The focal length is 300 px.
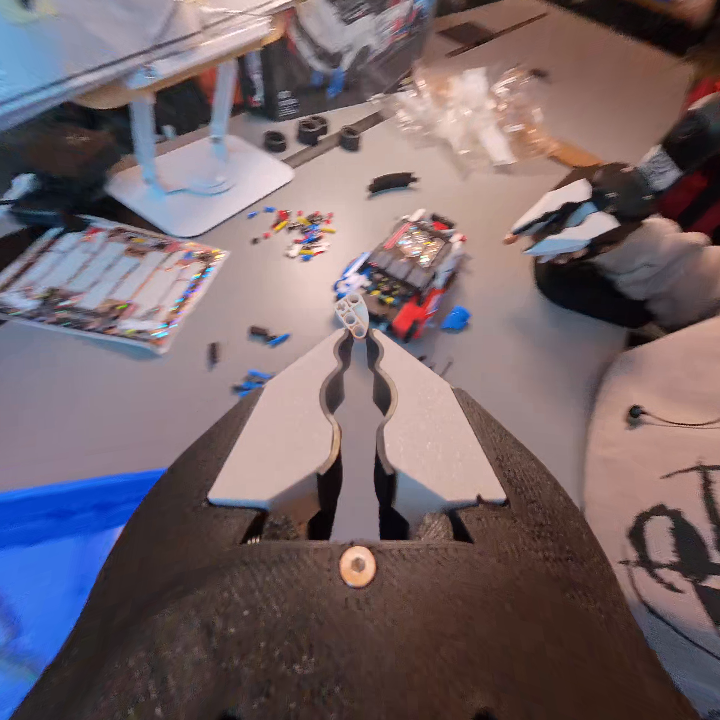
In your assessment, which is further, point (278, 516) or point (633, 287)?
point (633, 287)

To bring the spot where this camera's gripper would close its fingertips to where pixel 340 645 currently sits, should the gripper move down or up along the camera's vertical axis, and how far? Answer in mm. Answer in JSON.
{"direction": "down", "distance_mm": 54}

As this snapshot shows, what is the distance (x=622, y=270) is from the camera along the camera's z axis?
0.413 metres

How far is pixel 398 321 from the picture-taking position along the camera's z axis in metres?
0.327

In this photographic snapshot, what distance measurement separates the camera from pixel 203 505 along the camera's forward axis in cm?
6.3

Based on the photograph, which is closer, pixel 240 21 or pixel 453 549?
pixel 453 549

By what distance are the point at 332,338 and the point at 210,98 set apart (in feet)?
2.866

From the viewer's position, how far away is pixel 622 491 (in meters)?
0.278

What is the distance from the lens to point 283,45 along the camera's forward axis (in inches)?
19.09

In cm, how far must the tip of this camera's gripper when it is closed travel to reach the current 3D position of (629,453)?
31.5

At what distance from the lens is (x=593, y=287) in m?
0.452

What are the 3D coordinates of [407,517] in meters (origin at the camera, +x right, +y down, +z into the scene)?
(0.011, 0.038, 0.073)

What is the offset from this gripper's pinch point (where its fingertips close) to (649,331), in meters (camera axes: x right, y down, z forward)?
(0.450, -0.030, 0.317)

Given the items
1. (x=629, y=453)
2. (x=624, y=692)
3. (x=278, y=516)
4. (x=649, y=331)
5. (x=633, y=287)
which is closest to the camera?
(x=624, y=692)

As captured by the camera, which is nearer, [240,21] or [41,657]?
[41,657]

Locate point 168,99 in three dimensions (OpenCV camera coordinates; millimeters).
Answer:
(-545, -739, 859)

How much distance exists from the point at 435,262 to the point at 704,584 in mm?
336

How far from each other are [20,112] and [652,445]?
1.937ft

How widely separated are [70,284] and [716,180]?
55.04 inches

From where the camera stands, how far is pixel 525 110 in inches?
24.42

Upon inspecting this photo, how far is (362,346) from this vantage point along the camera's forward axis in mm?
361

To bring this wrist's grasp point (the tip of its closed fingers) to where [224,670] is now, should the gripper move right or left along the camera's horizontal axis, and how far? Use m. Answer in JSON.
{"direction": "left", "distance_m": 0.018}

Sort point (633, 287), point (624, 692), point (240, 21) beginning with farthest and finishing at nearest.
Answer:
point (633, 287) > point (240, 21) > point (624, 692)

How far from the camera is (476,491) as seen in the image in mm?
66

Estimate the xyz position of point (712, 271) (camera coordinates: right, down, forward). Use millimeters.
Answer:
(446, -112, 382)

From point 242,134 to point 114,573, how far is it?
26.25 inches

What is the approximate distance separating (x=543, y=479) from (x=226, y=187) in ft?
1.738
